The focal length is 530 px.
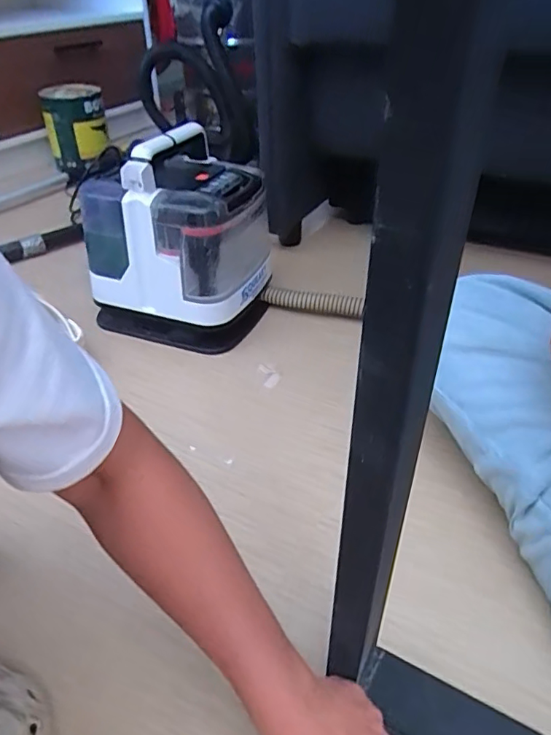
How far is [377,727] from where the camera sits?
1.160ft

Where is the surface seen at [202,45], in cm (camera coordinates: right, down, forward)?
(-16.1, -71.4, 118.1)

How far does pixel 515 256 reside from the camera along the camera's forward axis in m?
1.02

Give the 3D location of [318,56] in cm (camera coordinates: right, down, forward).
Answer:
(5.6, -40.0, 68.5)

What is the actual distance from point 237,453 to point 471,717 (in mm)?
343

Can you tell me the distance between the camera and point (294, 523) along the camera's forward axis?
0.56 meters

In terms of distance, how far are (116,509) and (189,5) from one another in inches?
48.58

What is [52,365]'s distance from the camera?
260mm

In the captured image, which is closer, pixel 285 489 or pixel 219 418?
pixel 285 489

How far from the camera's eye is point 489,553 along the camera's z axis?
0.52 metres

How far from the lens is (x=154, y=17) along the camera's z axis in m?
1.48

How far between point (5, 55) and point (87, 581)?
3.853 ft

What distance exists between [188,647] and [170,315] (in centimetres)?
44.4

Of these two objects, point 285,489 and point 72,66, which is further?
point 72,66

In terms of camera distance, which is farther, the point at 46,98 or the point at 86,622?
the point at 46,98

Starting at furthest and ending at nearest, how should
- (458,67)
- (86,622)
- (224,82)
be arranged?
(224,82)
(458,67)
(86,622)

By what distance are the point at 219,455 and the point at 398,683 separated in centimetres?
30.3

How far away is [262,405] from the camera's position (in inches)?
28.11

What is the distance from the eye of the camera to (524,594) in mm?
493

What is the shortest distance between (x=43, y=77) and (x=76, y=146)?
156mm

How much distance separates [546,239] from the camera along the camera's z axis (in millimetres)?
958

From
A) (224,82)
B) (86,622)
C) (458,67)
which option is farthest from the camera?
(224,82)

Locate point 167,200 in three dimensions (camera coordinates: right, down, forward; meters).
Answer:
(-0.141, -0.217, 0.691)
